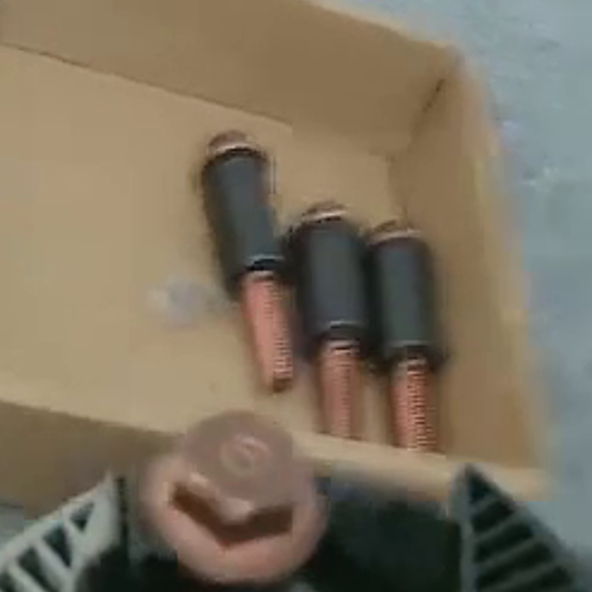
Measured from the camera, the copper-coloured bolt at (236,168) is 12 in away.
